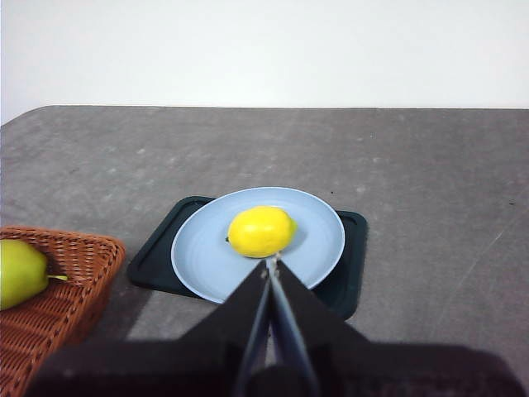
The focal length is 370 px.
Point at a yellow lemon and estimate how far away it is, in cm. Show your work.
Location: (261, 232)
Endpoints: (227, 231), (294, 231)
Apparent span = 294 - 227 = 67 px
Actual span ≈ 7.7 cm
Depth = focal length · actual span / apparent span = 370 · 7.7 / 67 = 42.5 cm
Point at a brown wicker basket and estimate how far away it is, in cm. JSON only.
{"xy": [50, 305], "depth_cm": 41.9}
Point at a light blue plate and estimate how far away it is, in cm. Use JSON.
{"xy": [319, 239], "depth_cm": 45.4}
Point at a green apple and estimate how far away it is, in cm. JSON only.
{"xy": [21, 272], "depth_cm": 39.4}
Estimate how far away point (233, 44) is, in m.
0.763
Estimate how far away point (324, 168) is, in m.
0.603
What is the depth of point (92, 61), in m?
0.877
